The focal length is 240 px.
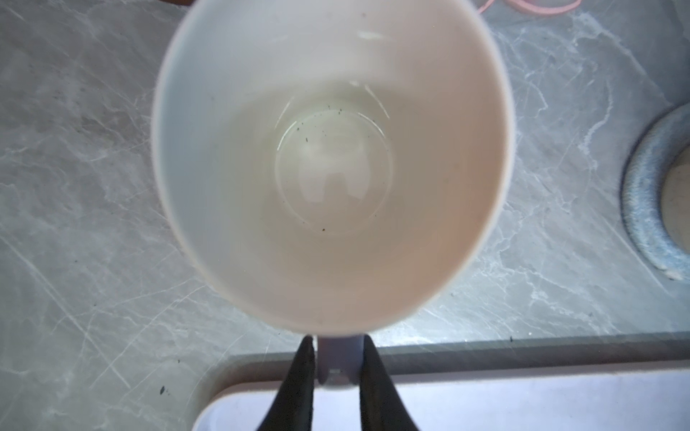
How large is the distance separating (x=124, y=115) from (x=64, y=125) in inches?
1.45

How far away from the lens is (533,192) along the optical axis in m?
0.148

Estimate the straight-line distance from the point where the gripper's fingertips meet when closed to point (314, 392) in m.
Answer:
0.082

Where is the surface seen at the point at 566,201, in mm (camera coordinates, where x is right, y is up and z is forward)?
(142, 6, 149)

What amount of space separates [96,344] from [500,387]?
0.259 meters

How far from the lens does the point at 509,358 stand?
155 millimetres

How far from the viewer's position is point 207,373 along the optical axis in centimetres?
15.6

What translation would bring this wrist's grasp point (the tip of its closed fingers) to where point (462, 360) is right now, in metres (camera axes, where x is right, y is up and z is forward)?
(0.082, -0.039, 0.061)

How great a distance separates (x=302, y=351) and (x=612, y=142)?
207 millimetres

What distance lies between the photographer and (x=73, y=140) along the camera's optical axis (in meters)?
0.146

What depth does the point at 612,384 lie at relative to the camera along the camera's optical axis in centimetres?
15.3

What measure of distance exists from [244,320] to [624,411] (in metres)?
0.248

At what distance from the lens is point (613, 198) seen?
0.488ft

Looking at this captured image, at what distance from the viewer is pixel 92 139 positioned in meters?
0.146

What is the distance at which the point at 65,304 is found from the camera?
6.03 inches

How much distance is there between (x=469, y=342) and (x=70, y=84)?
0.285 m

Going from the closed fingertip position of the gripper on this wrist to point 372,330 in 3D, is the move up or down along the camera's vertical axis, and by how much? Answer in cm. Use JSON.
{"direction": "up", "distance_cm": 2.3}

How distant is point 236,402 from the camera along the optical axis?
154mm

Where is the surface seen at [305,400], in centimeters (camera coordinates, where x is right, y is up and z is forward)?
(-0.9, -4.9, 6.7)

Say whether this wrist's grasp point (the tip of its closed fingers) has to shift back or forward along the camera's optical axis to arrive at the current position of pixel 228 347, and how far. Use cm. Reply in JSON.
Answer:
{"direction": "forward", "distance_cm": 6.1}

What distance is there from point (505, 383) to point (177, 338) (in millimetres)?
210

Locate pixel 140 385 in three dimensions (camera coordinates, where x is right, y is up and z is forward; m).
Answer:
(-0.127, -0.106, 0.157)
